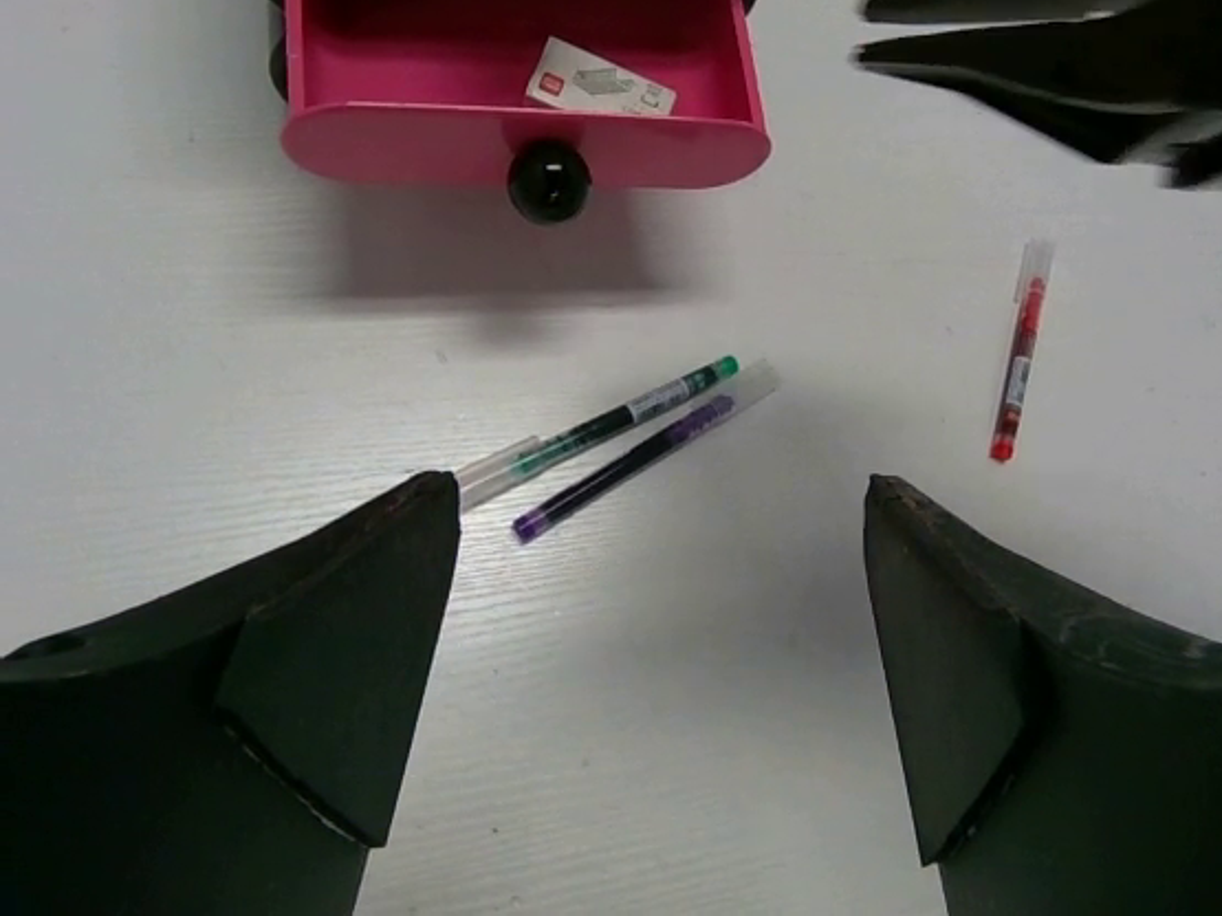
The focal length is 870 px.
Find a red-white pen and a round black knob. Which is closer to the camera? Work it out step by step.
Red-white pen: pixel (1040, 254), depth ≈ 49.3 cm
Round black knob: pixel (551, 179), depth ≈ 30.2 cm
Depths: 30.2 < 49.3
Closer to the camera: round black knob
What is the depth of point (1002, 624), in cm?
8.3
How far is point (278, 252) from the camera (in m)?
0.36
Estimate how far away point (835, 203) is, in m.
0.46
